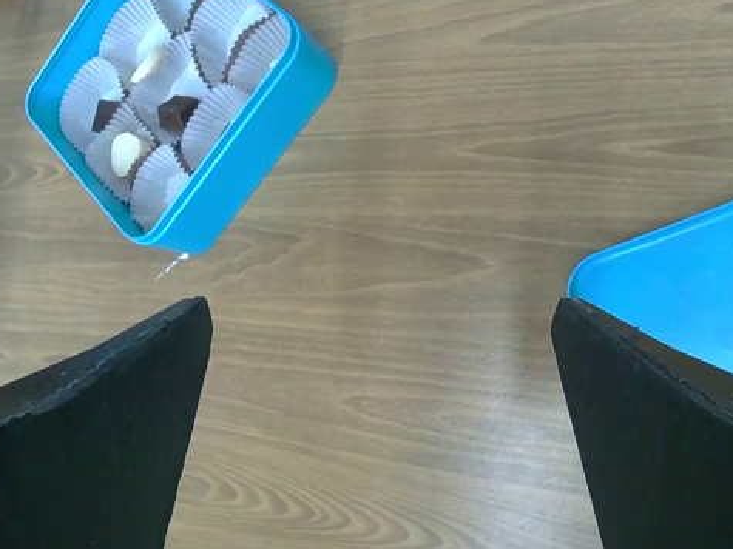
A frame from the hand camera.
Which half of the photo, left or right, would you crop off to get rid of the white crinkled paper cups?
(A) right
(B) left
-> B
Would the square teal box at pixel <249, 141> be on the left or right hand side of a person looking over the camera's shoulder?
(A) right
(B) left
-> B
